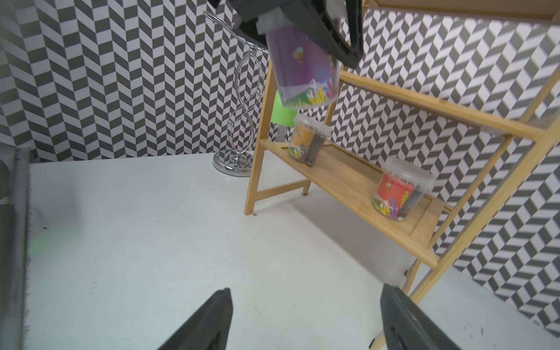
how far is the hand from the seed container at column 303, row 69 at the finger tips
(in cm) Just the number. 14.2
